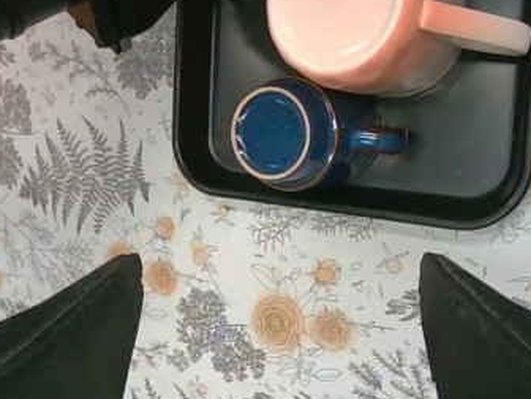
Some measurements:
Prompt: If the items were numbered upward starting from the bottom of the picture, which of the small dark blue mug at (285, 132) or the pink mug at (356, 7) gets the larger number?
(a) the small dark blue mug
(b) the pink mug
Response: (b) the pink mug

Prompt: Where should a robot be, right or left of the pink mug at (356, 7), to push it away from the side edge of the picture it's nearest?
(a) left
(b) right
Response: (b) right

